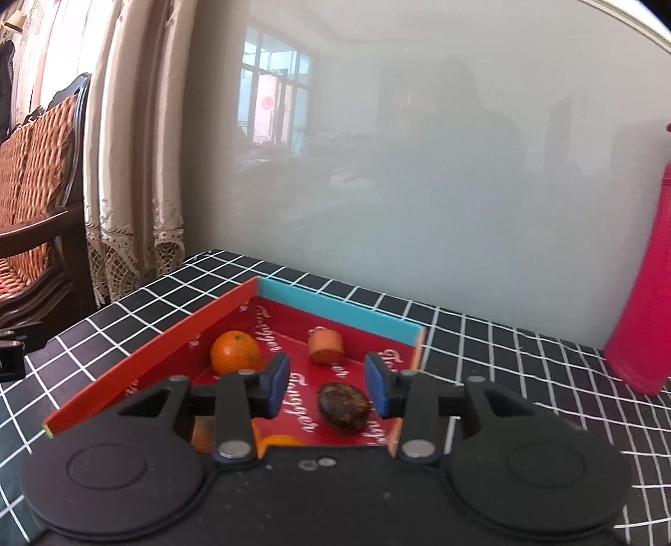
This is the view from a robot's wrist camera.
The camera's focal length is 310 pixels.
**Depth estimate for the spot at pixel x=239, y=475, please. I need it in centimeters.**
4.9 cm

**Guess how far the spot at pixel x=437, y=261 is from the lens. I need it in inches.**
16.8 in

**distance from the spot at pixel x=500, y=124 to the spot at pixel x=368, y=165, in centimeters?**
19.8 cm

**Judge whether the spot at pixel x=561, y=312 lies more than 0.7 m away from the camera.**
nope

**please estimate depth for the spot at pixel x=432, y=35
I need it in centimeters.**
30.9 cm

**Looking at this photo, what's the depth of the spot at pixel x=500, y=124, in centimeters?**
32.6 cm

